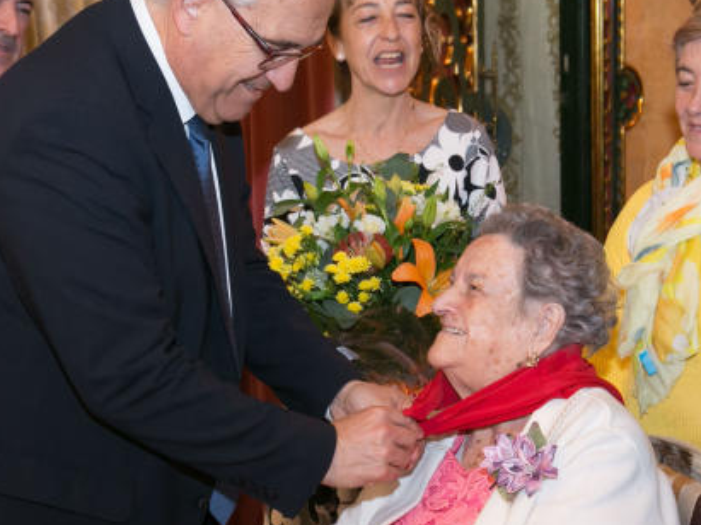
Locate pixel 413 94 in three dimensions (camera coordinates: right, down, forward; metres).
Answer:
(0.23, -0.61, 4.18)

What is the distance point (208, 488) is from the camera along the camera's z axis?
1.92 metres

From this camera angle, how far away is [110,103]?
168 centimetres

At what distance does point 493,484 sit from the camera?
1945 millimetres

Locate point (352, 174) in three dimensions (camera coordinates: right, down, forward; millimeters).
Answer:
(4, -209, 2724)

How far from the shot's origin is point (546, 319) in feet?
6.68

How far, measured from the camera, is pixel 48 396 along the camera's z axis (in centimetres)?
174

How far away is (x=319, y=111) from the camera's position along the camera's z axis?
3.84 m

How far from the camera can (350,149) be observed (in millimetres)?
2645

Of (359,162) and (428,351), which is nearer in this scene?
(428,351)

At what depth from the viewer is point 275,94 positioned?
3.76m

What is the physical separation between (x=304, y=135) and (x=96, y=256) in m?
1.64

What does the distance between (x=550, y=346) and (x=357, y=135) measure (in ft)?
4.41

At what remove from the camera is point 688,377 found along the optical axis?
8.04 feet

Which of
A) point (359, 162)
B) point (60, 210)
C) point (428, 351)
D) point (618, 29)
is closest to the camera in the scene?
point (60, 210)

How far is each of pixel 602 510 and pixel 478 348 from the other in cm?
39

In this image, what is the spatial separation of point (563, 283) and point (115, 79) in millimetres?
852

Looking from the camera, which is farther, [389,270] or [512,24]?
[512,24]

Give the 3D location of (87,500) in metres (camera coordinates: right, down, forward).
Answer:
(-0.40, 0.36, 1.75)

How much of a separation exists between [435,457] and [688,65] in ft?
3.63

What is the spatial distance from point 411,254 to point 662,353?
582 mm

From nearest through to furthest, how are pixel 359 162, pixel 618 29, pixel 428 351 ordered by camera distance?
1. pixel 428 351
2. pixel 359 162
3. pixel 618 29

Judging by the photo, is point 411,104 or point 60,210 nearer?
point 60,210
